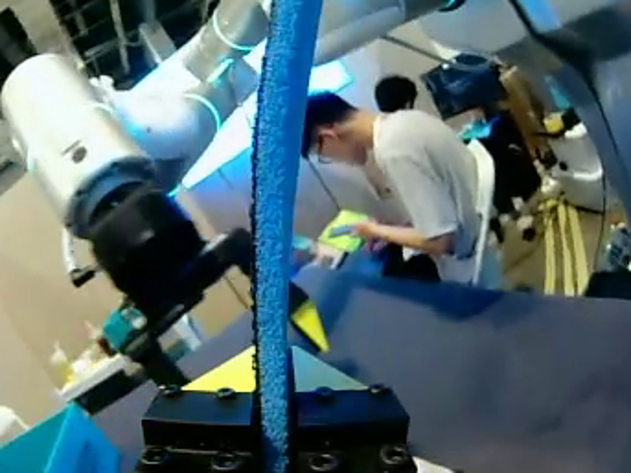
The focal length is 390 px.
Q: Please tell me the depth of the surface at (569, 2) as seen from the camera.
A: 31.1 centimetres
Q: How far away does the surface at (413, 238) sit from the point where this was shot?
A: 109.9 centimetres
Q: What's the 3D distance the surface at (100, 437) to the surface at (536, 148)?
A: 294.7 centimetres
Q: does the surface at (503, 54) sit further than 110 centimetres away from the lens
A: Nope
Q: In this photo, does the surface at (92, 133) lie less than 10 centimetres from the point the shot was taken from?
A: Nope
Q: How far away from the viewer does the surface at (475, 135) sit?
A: 226.3 centimetres
